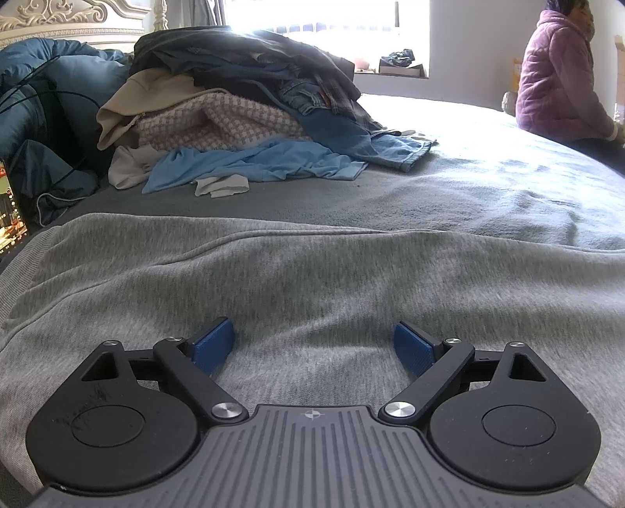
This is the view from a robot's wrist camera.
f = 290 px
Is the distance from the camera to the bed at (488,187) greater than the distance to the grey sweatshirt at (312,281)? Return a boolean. True
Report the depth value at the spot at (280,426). That's 0.057 meters.
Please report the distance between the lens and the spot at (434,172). It's roughly 0.366 meters from the lens.
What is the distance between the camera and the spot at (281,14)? It's about 2.016 meters away.
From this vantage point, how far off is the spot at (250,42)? Around 0.386 meters.
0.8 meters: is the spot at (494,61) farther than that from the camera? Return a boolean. True
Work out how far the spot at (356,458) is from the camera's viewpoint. The spot at (356,458) sits about 0.048 meters away.
